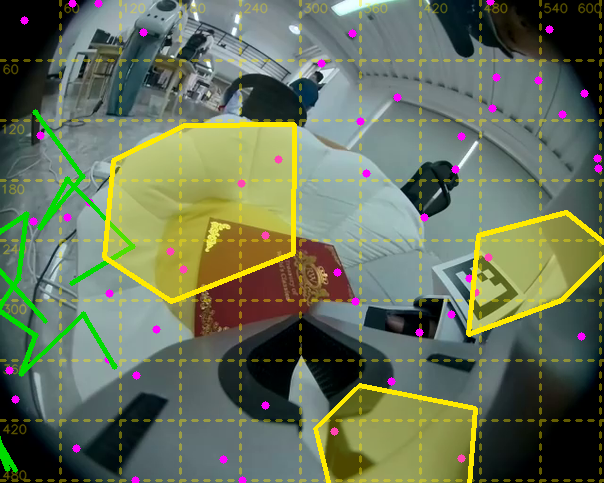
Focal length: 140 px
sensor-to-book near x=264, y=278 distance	7.4 inches.
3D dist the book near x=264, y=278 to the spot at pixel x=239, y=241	2.5 inches.
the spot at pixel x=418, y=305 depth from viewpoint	3.3 inches.
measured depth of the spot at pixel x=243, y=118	13.8 inches.
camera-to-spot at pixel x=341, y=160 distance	17.2 inches.
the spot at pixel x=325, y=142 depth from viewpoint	99.9 inches.
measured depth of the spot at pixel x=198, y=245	8.0 inches.
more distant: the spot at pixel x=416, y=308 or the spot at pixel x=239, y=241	The spot at pixel x=239, y=241.
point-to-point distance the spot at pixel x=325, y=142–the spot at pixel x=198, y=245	124.7 inches.
